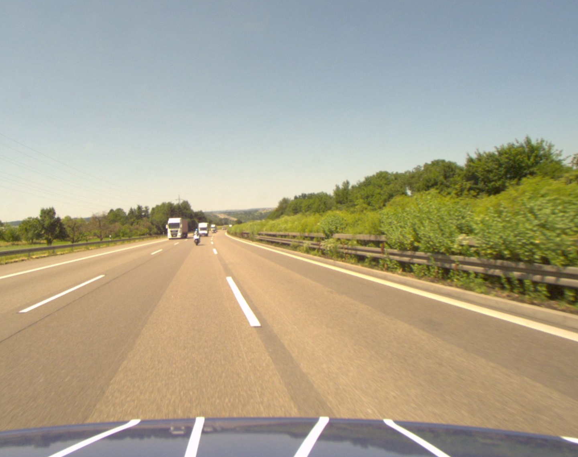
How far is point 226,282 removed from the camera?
11132 millimetres

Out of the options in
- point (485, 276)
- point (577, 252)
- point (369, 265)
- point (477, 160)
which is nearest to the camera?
point (577, 252)

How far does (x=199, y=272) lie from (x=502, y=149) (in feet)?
144

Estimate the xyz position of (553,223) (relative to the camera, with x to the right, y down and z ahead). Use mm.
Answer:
(4008, -67, 7037)

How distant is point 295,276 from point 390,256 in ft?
9.52

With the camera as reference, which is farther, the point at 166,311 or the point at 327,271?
the point at 327,271

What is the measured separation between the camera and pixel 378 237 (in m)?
13.1

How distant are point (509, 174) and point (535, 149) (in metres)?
3.06

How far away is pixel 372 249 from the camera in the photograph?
44.6 ft

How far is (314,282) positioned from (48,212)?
219 ft

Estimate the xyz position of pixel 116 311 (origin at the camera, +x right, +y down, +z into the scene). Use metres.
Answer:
(-3.61, 1.74, 6.99)

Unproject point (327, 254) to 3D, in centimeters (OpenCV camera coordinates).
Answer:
(143, 115, 1709)

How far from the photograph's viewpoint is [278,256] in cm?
2132

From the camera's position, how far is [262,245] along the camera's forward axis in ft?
110

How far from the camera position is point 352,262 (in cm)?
1520

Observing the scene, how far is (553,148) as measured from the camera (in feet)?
148

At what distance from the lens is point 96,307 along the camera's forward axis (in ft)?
24.1

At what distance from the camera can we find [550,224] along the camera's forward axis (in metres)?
7.08

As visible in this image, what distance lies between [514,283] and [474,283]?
83 centimetres

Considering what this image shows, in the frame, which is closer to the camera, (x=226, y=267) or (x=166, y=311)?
(x=166, y=311)

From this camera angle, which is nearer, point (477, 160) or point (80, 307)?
point (80, 307)

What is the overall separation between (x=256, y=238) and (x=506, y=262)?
34751 millimetres

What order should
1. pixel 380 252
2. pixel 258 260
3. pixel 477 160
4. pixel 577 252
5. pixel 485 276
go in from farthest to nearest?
pixel 477 160 > pixel 258 260 > pixel 380 252 > pixel 485 276 > pixel 577 252
